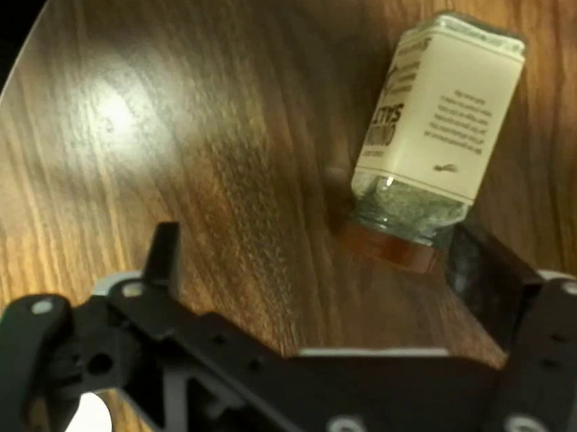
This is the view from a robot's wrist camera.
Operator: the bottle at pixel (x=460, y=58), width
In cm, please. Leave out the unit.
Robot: 5.1
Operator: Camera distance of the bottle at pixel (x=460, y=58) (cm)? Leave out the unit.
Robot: 20.0
